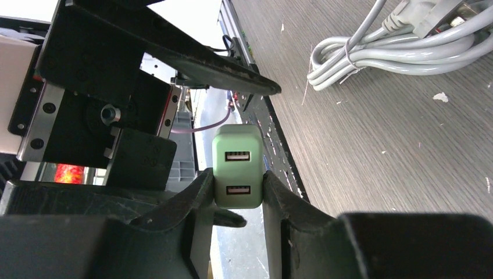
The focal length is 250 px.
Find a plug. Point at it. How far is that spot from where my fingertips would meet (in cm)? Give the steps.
Where the fingertips would meet: at (238, 173), depth ≈ 14.9 cm
Plug: at (236, 142), depth ≈ 12.5 cm
Ahead = object depth − fingertip depth = 12.5 − 14.9 = -2.4 cm
Right of the fingertips ≈ 0.0 cm
Down from the fingertips ≈ -1.8 cm
Total distance = √(ahead² + right² + down²) = √((-2.4)² + 0.0² + (-1.8)²) = 3.0 cm
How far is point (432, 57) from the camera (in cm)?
15.0
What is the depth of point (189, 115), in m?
1.357
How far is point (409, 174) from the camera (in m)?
0.201
